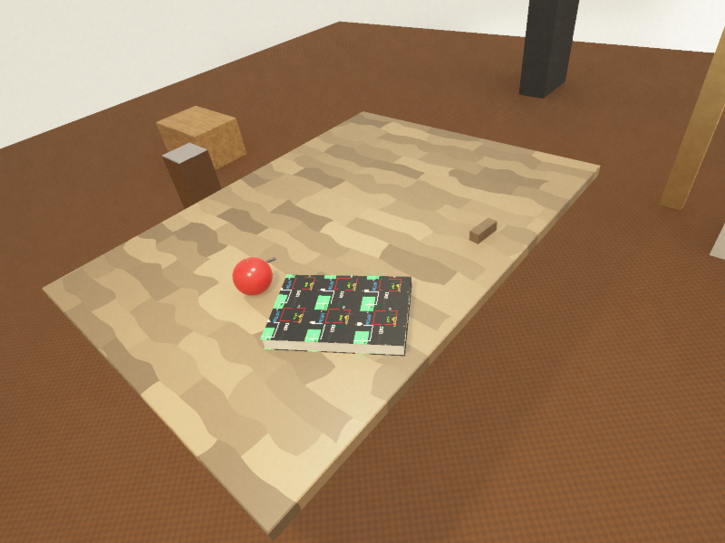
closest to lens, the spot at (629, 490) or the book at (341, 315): the book at (341, 315)
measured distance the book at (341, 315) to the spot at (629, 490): 1109 mm
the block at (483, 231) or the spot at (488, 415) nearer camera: the block at (483, 231)
